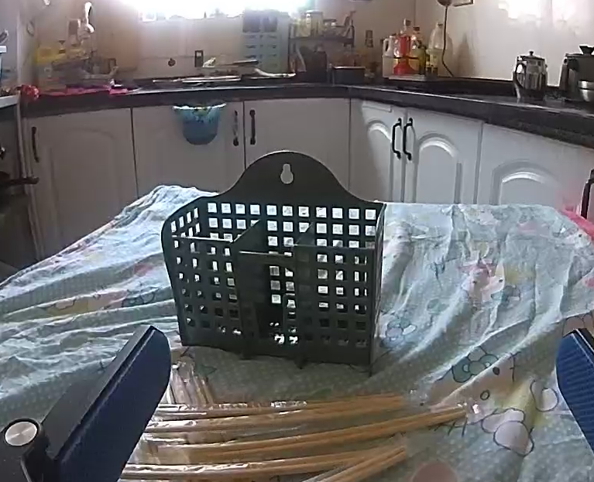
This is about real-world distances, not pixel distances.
The distance of the spot at pixel (257, 297) from the spot at pixel (559, 331) is about 26.6 cm.
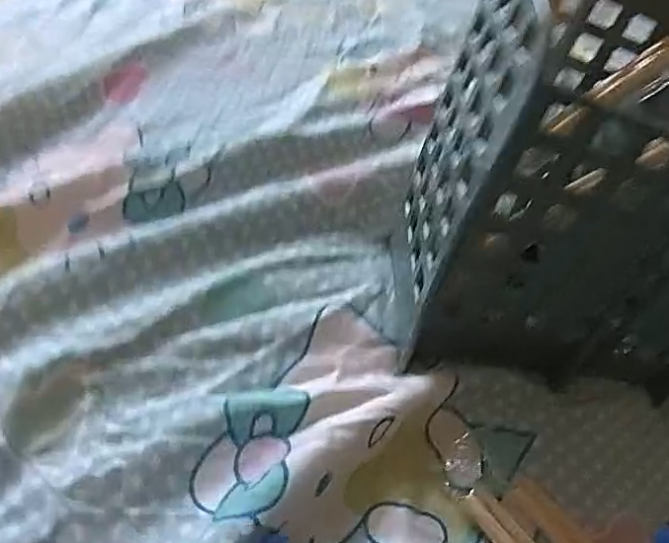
The distance of the dark green slotted basket located at (641, 274) from the cartoon-print tablecloth located at (18, 204) is about 21.0 cm.
